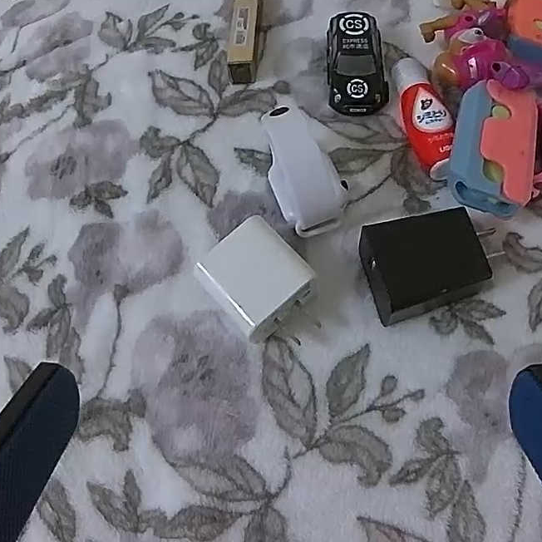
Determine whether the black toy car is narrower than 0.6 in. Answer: No
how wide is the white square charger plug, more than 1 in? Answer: Yes
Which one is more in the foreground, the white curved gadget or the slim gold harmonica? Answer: The white curved gadget
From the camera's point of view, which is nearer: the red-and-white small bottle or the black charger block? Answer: The black charger block
